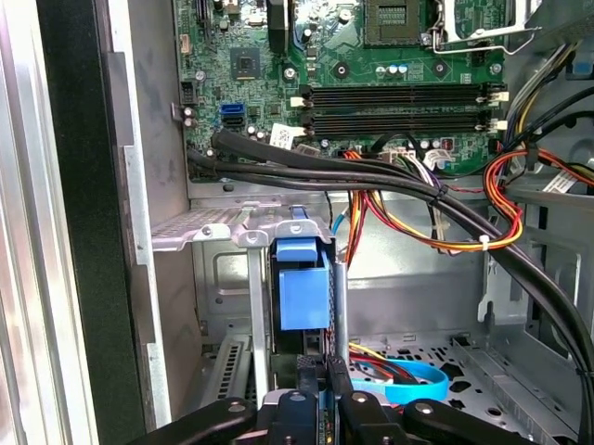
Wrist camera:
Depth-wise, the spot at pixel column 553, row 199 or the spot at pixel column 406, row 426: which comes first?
the spot at pixel column 406, row 426
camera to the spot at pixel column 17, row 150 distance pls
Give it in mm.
approximately 123mm
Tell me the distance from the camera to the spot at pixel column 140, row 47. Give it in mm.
approximately 204mm
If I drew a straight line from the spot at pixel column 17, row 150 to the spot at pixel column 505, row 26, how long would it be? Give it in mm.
approximately 308mm
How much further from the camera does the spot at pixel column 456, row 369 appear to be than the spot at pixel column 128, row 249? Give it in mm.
approximately 149mm
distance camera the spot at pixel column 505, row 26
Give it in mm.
approximately 264mm
